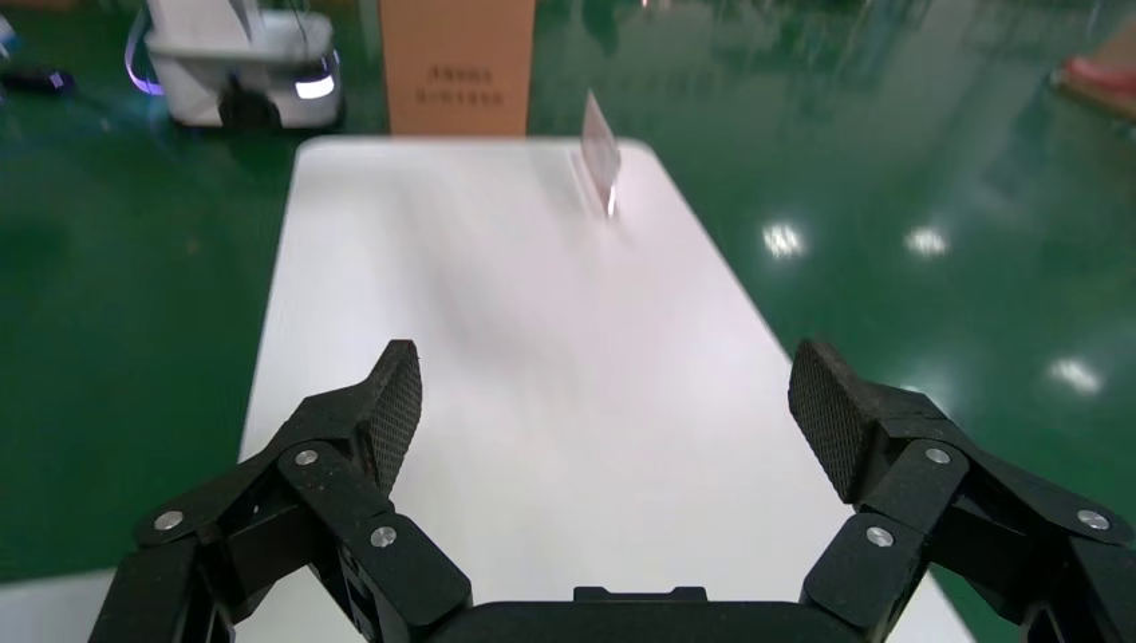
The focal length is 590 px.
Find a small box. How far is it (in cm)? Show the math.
Pixel: (456, 40)
Endpoints: (385, 68), (529, 68)
Span in pixels = 529 − 385 = 144 px
Real span ≈ 37.4 cm
Depth = focal length × real span / span in pixels = 590 × 37.4 / 144 = 153.2 cm
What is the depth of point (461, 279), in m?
0.693
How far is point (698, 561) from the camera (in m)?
0.464
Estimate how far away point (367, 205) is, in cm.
79.3
